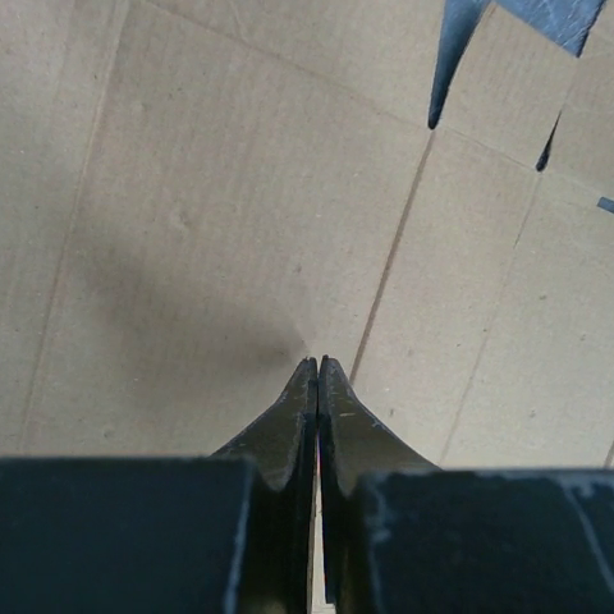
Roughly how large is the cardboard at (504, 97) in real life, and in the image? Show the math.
Real span ≈ 4.0 cm
Edges: (482, 143), (538, 32)
Span in pixels = √((538 − 482)² + (143 − 32)²) = 124 px
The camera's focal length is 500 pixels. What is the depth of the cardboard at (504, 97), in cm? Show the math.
Depth = focal length × real span / span in pixels = 500 × 4.0 / 124 = 16.1 cm
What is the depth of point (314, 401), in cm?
11.1
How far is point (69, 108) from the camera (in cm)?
12.0
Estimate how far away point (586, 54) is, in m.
0.175
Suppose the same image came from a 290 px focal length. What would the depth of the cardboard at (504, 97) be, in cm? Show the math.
Depth = focal length × real span / span in pixels = 290 × 4.0 / 124 = 9.4 cm
